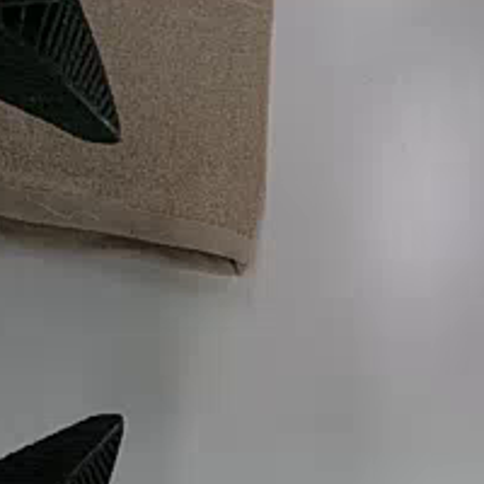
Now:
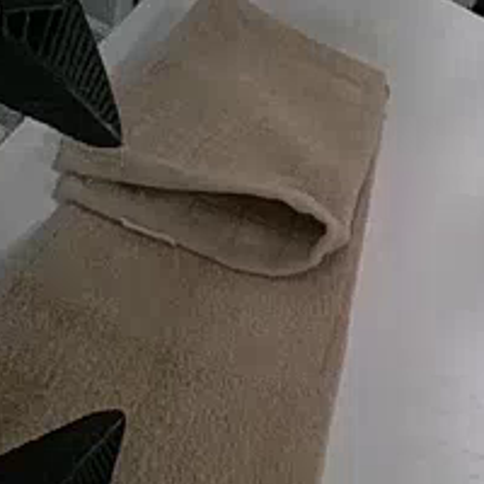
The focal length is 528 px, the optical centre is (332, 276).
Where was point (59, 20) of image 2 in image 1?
on the gripper
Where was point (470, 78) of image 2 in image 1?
out of view
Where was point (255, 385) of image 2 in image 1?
[215, 8]
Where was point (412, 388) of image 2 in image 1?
[325, 25]
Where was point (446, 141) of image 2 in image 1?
out of view
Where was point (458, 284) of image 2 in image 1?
out of view
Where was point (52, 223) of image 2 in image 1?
out of view
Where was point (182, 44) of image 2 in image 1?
out of view
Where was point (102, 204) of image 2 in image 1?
out of view
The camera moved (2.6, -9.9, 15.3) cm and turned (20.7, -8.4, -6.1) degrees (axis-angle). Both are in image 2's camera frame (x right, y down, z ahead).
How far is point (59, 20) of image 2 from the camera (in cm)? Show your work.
In image 1: it moves with the camera, so can't triangulate
Estimated depth ≈ 15.0 cm
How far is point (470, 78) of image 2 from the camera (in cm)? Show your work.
In image 1: out of view, so can't triangulate
Estimated depth ≈ 61.3 cm
